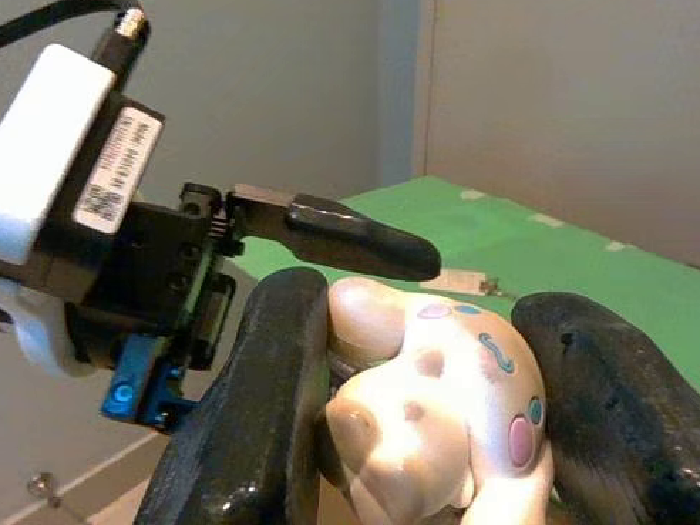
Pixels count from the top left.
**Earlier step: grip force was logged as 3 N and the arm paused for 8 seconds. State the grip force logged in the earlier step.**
The logged grip force was 3 N.

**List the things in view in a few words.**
Black gripper fingers, cream toy, another gripper, green table, walls

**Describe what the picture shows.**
Black gripper fingers hold a shiny cream-coloured toy with pink and blue markings, with another robot gripper beside it and a green surface behind.

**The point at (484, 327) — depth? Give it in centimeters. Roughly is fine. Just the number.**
9

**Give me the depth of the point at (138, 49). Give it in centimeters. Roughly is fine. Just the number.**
15

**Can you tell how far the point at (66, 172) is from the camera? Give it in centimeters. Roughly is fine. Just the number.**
12

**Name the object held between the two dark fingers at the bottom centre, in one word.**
Toy

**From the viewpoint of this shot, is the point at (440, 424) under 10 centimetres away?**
yes

